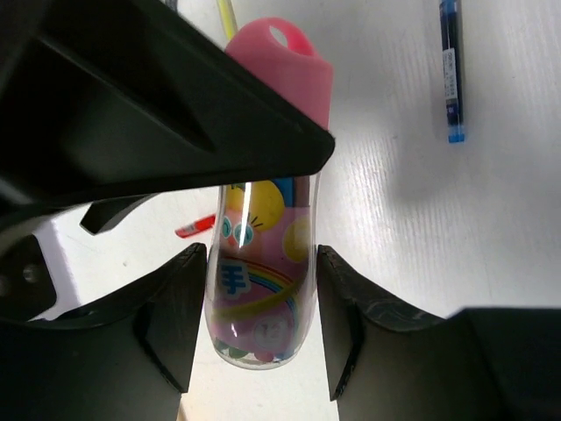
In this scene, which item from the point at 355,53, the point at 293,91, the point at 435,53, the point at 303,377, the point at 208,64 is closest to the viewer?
the point at 303,377

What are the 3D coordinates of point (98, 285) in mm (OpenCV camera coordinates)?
(-275, 112, 536)

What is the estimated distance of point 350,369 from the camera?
0.030m

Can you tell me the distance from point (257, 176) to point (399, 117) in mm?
179

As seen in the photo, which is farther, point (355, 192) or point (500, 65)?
point (355, 192)

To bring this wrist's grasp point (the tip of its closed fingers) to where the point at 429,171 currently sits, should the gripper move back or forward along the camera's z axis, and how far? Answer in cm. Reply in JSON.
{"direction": "forward", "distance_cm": 9.0}

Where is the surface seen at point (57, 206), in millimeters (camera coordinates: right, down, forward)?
(-59, -2, 93)

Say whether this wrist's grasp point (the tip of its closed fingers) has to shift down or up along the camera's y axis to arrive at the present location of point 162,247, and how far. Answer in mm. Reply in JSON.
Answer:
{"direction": "down", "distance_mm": 25}

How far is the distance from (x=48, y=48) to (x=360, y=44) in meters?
0.215

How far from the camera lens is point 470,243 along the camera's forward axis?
0.235 metres

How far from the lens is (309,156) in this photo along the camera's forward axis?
0.330ft

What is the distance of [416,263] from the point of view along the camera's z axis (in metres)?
0.259

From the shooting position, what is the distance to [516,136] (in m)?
0.208

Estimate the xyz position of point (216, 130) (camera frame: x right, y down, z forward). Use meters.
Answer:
(-0.016, -0.024, 0.097)

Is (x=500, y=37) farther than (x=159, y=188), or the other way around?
(x=500, y=37)

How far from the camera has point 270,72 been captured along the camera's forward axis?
11.4cm

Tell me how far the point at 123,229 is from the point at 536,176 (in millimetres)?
447

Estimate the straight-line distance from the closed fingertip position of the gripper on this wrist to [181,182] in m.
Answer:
0.060

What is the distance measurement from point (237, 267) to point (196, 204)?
27.2cm

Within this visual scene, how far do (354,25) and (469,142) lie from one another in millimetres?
114

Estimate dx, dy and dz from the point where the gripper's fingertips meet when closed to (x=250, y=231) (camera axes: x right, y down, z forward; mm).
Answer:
(-3, -10, -25)

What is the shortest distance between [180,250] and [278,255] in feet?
0.994

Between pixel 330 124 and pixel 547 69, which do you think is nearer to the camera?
pixel 547 69

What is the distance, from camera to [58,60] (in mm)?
87

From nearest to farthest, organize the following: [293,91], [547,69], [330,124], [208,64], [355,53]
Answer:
[208,64] < [293,91] < [547,69] < [355,53] < [330,124]

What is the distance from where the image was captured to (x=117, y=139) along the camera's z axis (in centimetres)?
9.5

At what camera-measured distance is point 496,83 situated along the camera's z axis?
0.680 feet
